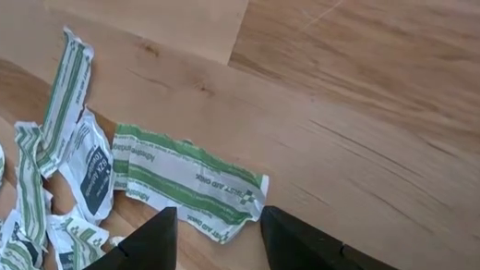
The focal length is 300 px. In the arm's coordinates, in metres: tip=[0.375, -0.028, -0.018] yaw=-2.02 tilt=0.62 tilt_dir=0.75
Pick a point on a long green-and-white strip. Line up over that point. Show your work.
Long green-and-white strip: pixel (191, 185)
Going straight down, the gripper lands at: (227, 216)
Error right in the image ≈ -0.016 m
Error up in the image ≈ 0.010 m
Image right, in the arm's axes = (cos(yaw), sin(yaw)) = (cos(-2.02), sin(-2.02)) = (-0.434, -0.901)
Image up, in the arm's axes = (-sin(yaw), cos(yaw)) = (0.901, -0.434)
Move = error right × image right + error up × image up = -0.016 × (-0.434, -0.901) + 0.010 × (0.901, -0.434) = (0.016, 0.010) m
Goal = tip + move = (0.375, -0.028) + (0.016, 0.010) = (0.391, -0.018) m
Distance to move = √(0.016² + 0.010²) = 0.019 m
Lined up before the move (within 0.02 m)? 0.019 < 0.02, so yes
